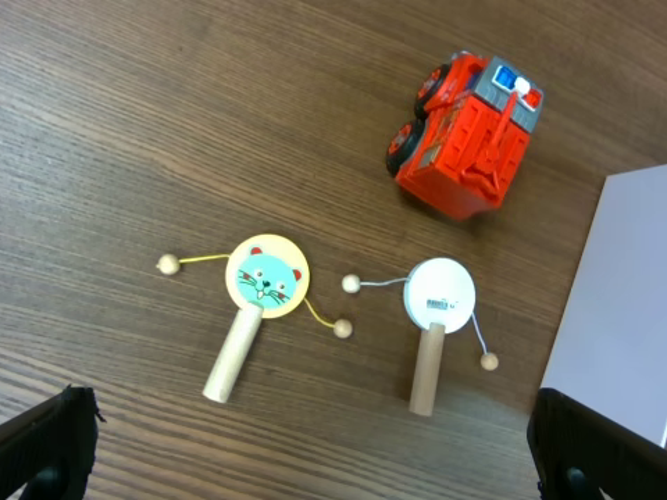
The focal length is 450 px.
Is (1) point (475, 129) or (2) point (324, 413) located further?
(2) point (324, 413)

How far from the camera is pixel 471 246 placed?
0.316 m

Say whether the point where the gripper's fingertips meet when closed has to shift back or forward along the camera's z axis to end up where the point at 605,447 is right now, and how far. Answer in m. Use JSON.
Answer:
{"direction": "back", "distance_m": 0.022}

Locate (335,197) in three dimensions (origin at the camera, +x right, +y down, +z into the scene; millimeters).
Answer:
(1, -33, 290)

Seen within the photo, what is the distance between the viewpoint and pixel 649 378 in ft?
0.851

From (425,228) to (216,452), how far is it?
0.193 meters

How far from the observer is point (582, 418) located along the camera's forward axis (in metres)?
0.080

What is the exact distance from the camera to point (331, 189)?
289 mm

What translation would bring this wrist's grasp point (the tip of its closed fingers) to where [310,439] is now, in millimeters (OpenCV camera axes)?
(-10, 85, 186)

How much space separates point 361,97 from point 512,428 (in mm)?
251

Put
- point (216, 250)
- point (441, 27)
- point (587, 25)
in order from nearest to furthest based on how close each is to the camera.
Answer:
point (216, 250) → point (441, 27) → point (587, 25)

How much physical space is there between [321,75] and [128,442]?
25.1cm

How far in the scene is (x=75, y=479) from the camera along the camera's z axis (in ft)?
0.278

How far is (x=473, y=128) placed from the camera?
23.9cm

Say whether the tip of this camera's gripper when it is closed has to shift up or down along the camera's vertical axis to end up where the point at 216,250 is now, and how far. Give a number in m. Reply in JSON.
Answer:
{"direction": "up", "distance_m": 0.034}

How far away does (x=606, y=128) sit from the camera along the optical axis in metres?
0.350

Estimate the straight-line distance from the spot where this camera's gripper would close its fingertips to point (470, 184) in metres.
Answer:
0.179

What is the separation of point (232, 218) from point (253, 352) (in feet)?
0.269

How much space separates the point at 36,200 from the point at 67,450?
0.207m

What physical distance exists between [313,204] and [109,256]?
4.88 inches

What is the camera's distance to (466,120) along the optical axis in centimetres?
24.1

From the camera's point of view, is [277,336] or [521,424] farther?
[521,424]

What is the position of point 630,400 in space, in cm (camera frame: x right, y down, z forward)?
(17.2, 8.7, 26.5)

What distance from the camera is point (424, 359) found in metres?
0.290

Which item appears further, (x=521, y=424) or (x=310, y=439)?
(x=521, y=424)

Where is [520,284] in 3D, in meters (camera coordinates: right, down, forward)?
(0.133, 0.024, 0.326)

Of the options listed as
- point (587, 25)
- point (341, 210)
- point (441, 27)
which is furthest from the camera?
point (587, 25)
